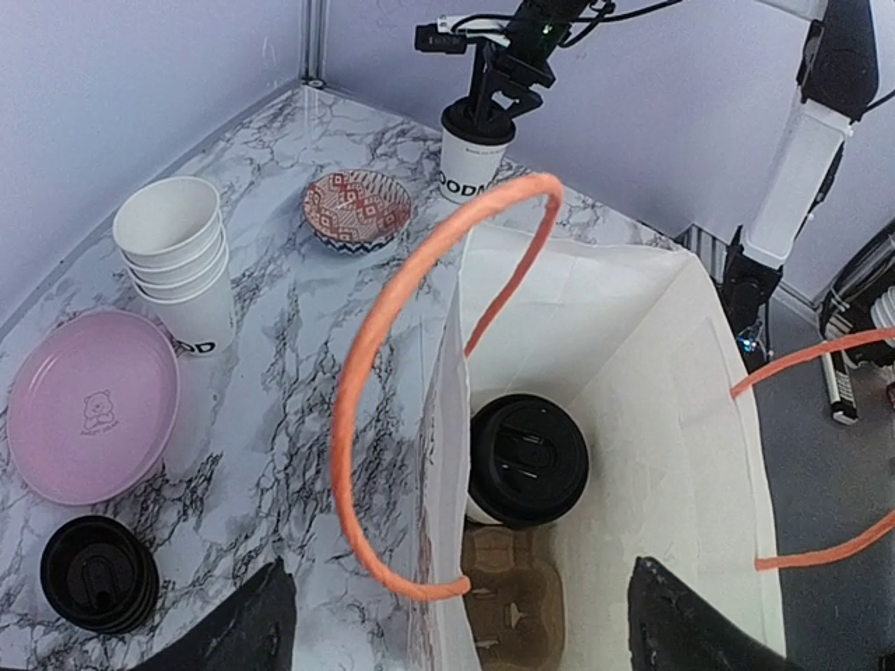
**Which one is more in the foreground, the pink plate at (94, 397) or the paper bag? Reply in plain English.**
The pink plate at (94, 397) and the paper bag differ in depth, and the closer of them is the paper bag.

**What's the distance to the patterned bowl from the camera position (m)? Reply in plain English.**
In camera coordinates, the patterned bowl has a depth of 0.534 meters.

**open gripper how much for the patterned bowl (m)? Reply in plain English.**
The breadth of the patterned bowl is about 0.117 meters.

